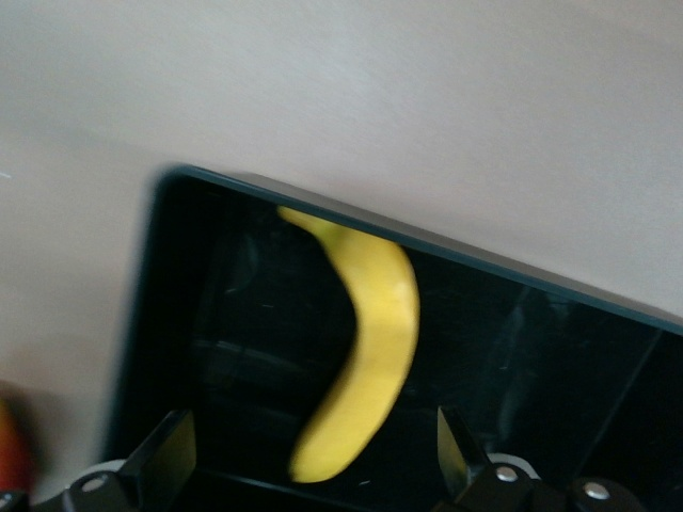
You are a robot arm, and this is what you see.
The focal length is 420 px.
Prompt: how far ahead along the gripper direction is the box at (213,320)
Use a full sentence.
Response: In the pointing direction, the distance still to close between the jaws and the box at (213,320) is 110 mm.

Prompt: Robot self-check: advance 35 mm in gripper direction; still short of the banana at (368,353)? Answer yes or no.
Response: yes

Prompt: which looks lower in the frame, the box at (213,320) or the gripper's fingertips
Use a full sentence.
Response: The gripper's fingertips are lower in the frame.

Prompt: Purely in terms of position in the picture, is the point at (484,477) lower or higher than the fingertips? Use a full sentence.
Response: In the picture, the point at (484,477) appears lower than the fingertips.

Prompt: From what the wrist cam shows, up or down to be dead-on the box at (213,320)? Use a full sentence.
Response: To point right at the box at (213,320), the image-frame shift for the gripper is up.

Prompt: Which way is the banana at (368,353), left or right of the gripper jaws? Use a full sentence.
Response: In the photo, the banana at (368,353) is found to the right of the gripper.

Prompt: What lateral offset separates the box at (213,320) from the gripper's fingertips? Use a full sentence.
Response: Laterally, the box at (213,320) lies away from the gripper tips by 76 mm to the left.

